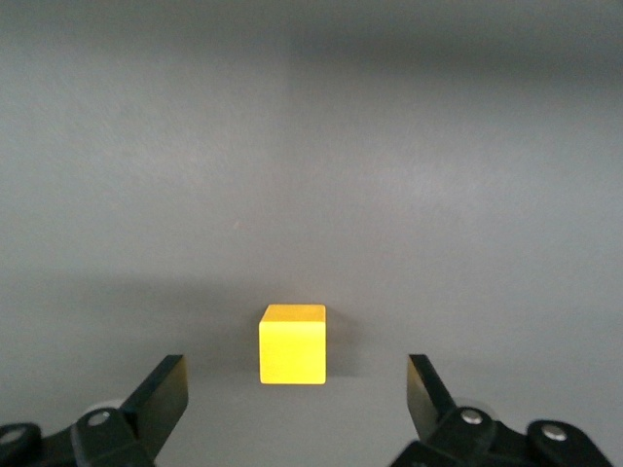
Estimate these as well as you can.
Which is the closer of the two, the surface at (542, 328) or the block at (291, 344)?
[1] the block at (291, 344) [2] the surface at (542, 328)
1
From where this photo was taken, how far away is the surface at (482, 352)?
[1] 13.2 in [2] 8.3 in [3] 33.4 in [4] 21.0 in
1
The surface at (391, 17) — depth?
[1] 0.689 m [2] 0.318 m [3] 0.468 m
2
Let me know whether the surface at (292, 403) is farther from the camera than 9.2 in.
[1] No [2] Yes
2
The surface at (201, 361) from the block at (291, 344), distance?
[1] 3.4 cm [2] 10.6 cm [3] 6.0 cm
2
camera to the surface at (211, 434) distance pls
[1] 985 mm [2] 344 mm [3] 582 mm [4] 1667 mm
2
